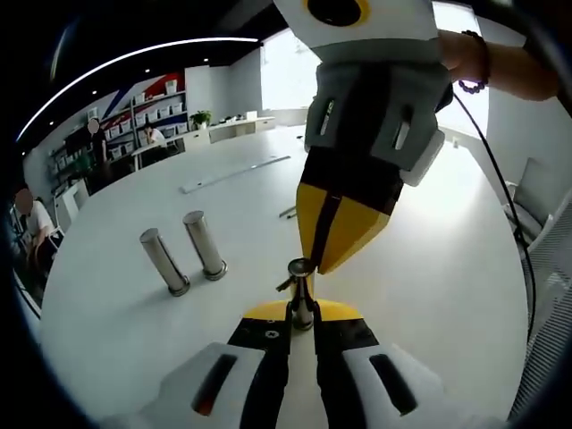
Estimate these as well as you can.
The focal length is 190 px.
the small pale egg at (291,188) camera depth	small pale egg not found
